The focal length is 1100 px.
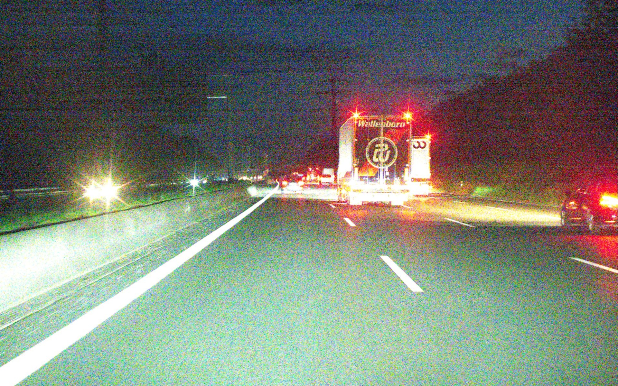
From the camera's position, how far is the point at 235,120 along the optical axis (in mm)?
77414

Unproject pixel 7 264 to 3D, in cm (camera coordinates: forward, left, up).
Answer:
(1246, 338, -85)

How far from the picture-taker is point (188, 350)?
32.0 feet

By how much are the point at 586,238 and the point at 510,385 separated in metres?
19.5

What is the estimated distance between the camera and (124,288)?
49.0ft

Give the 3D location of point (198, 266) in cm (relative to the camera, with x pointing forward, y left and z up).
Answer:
(1857, 182, -129)

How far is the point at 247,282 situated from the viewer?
15877mm

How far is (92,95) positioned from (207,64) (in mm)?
8390

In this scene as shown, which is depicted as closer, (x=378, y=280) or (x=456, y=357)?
(x=456, y=357)

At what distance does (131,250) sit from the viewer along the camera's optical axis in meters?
20.0

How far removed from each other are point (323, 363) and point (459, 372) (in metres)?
1.14

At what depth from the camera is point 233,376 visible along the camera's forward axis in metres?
8.51

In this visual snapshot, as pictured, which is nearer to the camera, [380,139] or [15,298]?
[15,298]

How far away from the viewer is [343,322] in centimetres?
1163

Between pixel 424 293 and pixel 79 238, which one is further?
pixel 79 238

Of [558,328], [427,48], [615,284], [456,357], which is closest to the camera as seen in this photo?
[456,357]

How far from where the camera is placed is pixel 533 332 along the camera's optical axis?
1095 centimetres

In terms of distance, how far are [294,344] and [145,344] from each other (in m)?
1.37

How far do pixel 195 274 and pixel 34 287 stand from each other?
159 inches

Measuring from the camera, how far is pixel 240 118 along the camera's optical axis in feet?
254

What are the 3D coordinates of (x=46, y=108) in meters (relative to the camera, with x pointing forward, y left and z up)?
(78.89, 18.66, 5.74)

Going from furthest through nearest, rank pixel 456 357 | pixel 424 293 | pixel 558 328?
pixel 424 293
pixel 558 328
pixel 456 357

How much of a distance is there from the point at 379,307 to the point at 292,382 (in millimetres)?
4777
